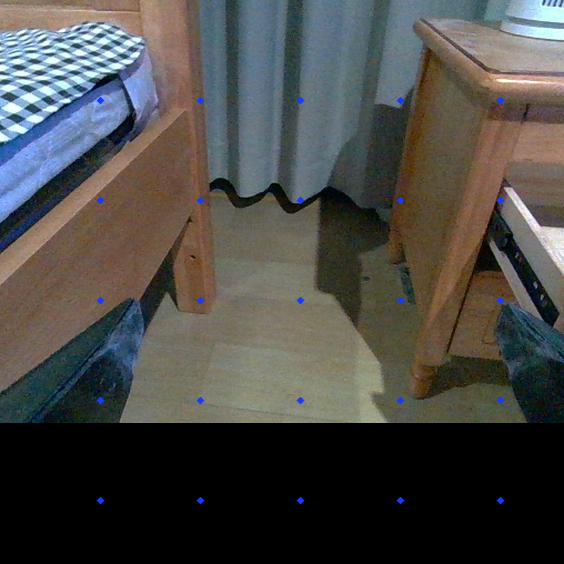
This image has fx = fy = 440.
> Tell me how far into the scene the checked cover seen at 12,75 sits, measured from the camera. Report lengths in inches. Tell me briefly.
Estimated at 14.3 inches.
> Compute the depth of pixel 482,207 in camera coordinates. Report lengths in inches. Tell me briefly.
It's about 19.5 inches away.
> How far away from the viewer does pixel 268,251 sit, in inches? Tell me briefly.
Roughly 40.3 inches.
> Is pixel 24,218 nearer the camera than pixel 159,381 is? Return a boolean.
true
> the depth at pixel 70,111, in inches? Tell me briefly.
The camera is 15.2 inches from pixel 70,111.
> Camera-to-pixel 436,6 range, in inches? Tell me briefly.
Its depth is about 34.1 inches.
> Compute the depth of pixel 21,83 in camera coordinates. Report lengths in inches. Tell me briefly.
The depth is 14.0 inches.
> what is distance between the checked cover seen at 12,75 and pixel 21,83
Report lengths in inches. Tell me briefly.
roughly 0.7 inches
